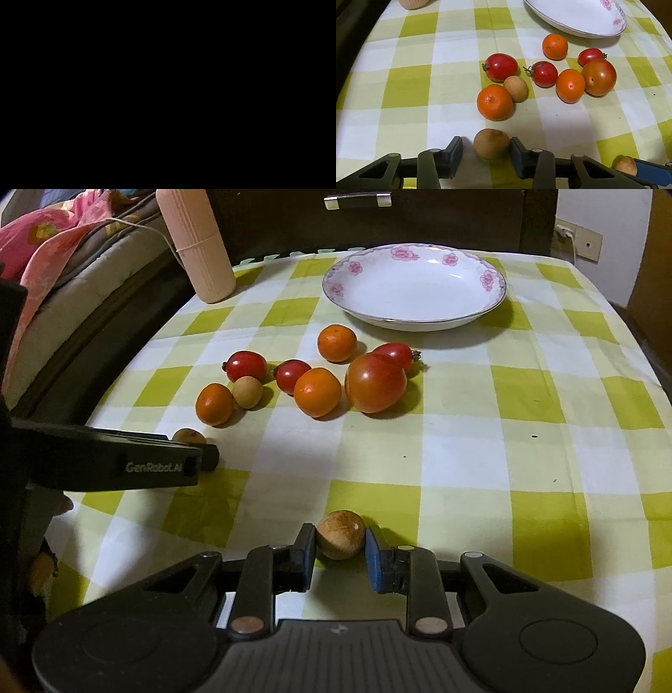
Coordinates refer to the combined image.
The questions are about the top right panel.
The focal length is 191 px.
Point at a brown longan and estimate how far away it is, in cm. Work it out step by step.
Pixel: (491, 144)
Opposite edges: (488, 160), (494, 129)
Apparent span = sqrt((494 - 488)**2 + (160 - 129)**2) = 32 px
True span ~ 2.6 cm
Depth = focal length * true span / apparent span = 191 * 2.6 / 32 = 15.5 cm
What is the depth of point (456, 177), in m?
0.152
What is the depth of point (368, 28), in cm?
25.5
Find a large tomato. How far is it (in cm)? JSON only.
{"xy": [599, 77], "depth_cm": 17.5}
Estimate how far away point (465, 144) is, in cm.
16.8
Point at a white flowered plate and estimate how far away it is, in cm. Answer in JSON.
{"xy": [607, 2], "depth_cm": 26.3}
